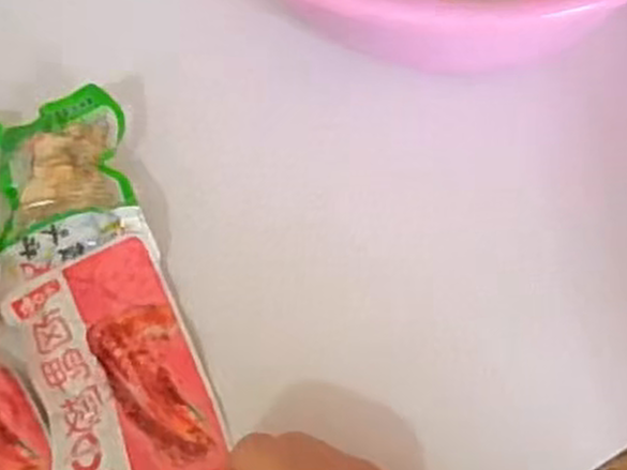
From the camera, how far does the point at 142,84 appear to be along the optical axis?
525 millimetres

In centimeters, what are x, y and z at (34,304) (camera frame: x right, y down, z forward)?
(-14.1, 3.5, 44.4)

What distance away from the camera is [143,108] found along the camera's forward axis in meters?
0.515

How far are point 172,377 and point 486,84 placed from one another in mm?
266

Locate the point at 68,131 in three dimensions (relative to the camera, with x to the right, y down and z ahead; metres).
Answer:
(-0.138, -0.061, 0.485)

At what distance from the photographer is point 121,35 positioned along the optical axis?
21.52 inches

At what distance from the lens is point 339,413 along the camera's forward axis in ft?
1.367

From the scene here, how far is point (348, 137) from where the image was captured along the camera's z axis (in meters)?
0.521

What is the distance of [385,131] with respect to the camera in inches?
20.53

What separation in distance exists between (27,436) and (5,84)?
0.235 m

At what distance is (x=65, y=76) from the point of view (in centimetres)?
53.9

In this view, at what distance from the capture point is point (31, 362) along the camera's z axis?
42.5 cm

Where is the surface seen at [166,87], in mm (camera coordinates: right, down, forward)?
(-90, -94, 526)

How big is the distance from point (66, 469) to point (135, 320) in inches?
3.05

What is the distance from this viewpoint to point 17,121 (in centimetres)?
51.0
